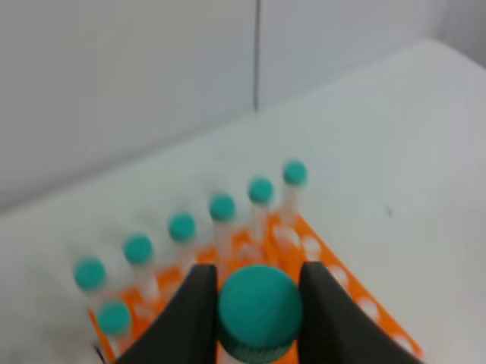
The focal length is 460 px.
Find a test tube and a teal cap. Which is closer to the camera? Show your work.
Test tube: pixel (114, 318), depth: about 30.4 cm
Teal cap: pixel (260, 302), depth: about 10.7 cm
Depths: 10.7 < 30.4
Answer: teal cap
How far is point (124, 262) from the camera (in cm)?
45.9
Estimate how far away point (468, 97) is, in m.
0.665
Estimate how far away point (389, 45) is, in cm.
69.2
